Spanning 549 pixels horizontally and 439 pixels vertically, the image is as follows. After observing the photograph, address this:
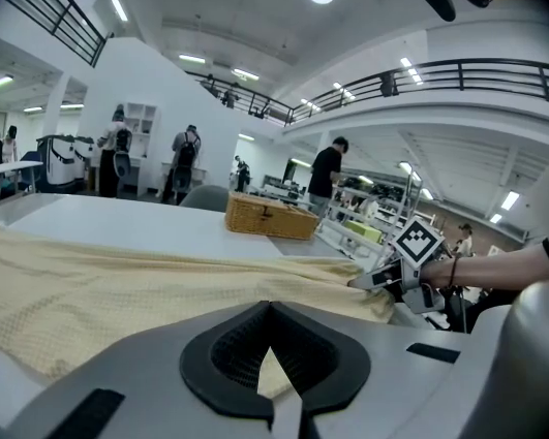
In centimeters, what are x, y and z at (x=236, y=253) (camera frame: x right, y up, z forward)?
(-8.8, -7.9, 34.7)

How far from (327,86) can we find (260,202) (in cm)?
735.2

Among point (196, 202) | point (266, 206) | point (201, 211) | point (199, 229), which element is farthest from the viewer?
point (196, 202)

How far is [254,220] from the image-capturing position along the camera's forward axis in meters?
0.46

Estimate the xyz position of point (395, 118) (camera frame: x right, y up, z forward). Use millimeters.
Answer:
(1932, 1620, 1901)

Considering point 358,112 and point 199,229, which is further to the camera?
point 358,112

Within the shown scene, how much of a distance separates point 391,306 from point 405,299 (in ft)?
0.15

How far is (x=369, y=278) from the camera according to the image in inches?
10.85

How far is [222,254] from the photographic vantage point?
32.6 cm

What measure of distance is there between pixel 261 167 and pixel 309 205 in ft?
16.40

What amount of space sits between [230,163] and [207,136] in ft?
2.75

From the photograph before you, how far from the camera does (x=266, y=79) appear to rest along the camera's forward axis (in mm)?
6150

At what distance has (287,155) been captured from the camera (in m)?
6.76

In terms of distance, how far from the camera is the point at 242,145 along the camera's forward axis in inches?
232.04

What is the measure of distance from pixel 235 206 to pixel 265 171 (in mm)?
6536

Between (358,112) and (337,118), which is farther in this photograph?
(337,118)

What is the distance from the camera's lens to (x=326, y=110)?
3991 millimetres

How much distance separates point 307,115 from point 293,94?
7.814 ft

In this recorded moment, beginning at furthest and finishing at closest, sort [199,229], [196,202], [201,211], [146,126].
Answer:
[146,126] > [196,202] > [201,211] > [199,229]

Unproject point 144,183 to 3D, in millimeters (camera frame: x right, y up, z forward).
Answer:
(-2807, 811, 2738)

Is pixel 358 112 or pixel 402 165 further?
pixel 402 165

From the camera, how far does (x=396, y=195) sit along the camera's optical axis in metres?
2.06

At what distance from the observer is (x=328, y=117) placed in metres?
3.19
